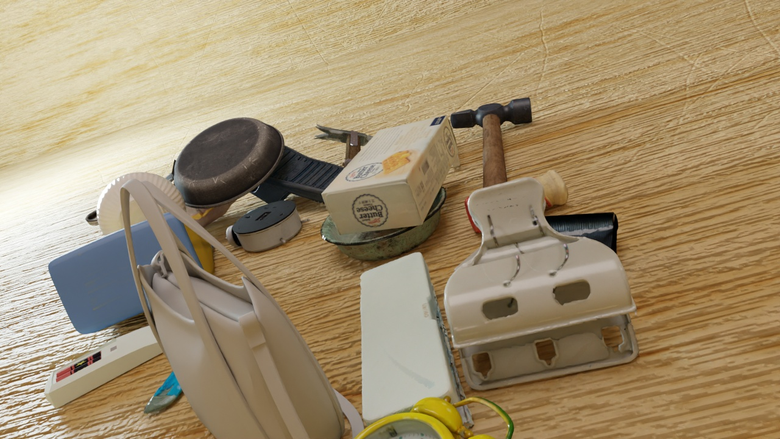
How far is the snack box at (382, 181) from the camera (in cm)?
68.2
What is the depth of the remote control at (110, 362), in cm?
60.6
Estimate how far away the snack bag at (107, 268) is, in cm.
73.1
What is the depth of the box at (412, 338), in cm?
45.9
